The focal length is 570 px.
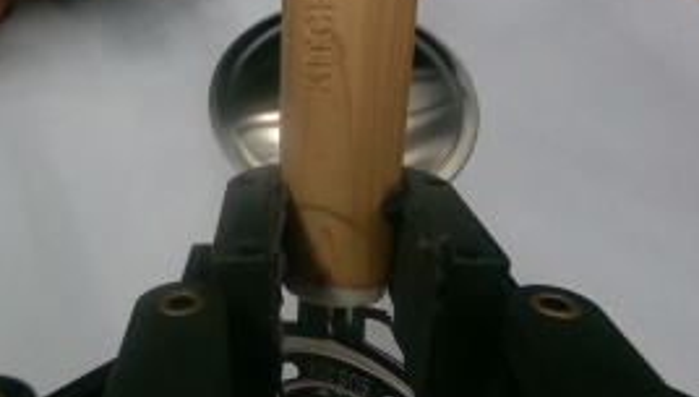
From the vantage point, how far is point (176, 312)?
68 millimetres

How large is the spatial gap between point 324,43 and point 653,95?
31.1cm

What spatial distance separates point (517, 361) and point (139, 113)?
0.898 ft

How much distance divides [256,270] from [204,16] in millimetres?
301

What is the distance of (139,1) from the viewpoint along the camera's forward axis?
34.0 cm

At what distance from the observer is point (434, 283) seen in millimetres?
80

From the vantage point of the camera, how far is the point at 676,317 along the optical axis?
0.279 metres

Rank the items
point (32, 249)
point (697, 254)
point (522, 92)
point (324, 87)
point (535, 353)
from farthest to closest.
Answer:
point (522, 92) → point (697, 254) → point (32, 249) → point (324, 87) → point (535, 353)

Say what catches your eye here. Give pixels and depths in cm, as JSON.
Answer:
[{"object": "wooden handle", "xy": [350, 74], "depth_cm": 9.3}]

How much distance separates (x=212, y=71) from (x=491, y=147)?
0.161 metres

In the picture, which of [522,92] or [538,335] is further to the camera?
[522,92]

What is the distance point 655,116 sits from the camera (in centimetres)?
33.9

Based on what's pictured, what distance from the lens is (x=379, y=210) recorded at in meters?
0.099

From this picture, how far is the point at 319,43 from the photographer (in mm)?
92

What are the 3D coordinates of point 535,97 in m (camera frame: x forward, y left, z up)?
(0.336, -0.104, 0.057)

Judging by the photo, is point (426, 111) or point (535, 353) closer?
point (535, 353)

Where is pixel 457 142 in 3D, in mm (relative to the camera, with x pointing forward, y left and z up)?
(310, -56, 30)

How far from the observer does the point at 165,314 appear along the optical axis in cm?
6.7
